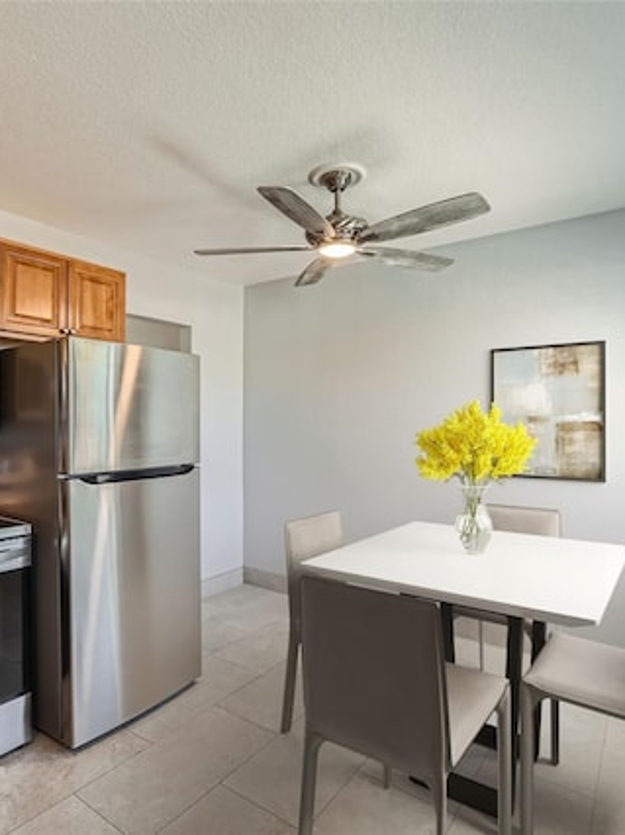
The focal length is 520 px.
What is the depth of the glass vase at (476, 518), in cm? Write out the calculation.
Endpoints: (474, 484), (474, 554)
Physical size ≈ 27.7 cm
Size in the image = 554 - 484 = 70 px
Depth = focal length × physical size / size in the image = 520 × 27.7 / 70 = 205.8 cm
